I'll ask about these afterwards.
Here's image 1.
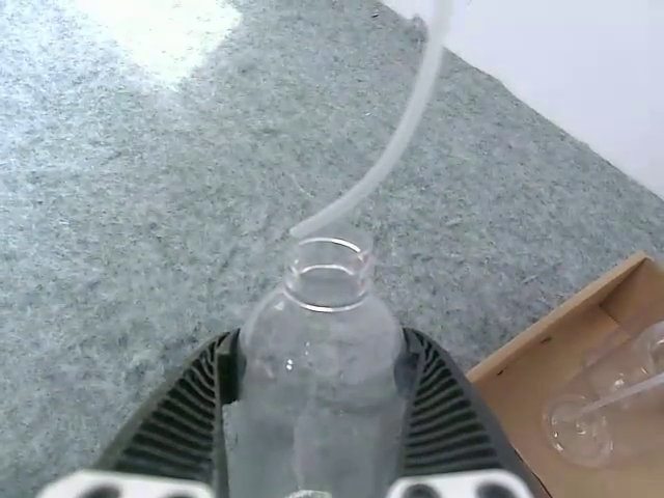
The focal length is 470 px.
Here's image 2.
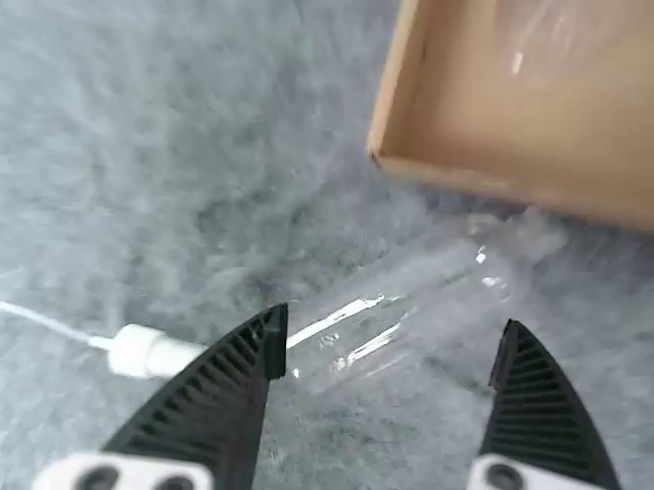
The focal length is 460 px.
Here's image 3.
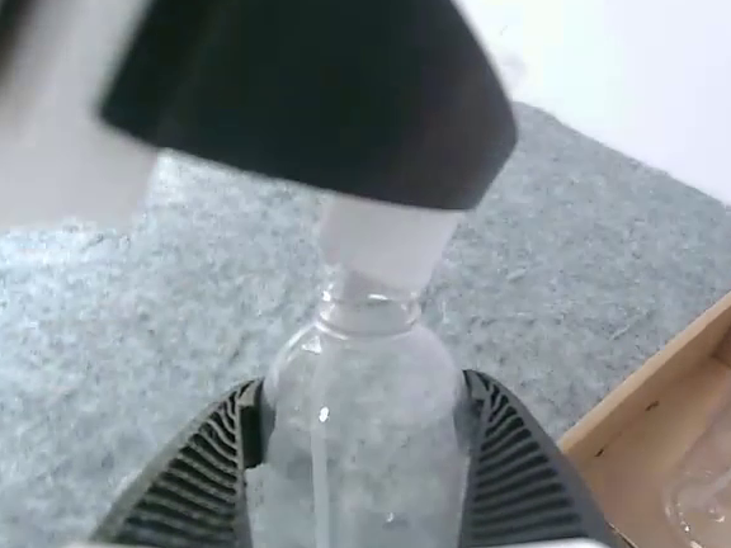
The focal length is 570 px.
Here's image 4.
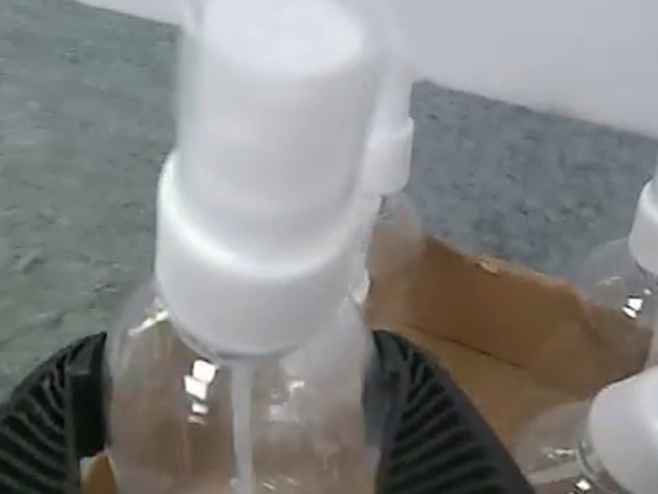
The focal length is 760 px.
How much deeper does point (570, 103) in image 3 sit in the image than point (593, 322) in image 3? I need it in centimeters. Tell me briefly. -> 12.7 centimeters farther.
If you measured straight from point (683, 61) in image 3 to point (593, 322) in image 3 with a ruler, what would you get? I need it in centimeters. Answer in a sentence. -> They're about 20.0 centimeters apart.
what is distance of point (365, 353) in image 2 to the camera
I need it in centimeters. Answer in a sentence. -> The depth is 21.7 centimeters.
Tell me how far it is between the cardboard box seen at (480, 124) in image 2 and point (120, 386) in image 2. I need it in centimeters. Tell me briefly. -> Just about 22.4 centimeters.
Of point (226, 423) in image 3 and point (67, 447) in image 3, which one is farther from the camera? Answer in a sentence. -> Point (67, 447) in image 3 is the farther one.
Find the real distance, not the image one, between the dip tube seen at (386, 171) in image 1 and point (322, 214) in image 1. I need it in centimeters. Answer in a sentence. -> My estimate is 5.8 centimeters.
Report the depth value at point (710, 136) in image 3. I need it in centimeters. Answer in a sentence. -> The depth is 37.5 centimeters.
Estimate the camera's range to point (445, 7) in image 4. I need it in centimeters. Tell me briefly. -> Depth: 39.8 centimeters.
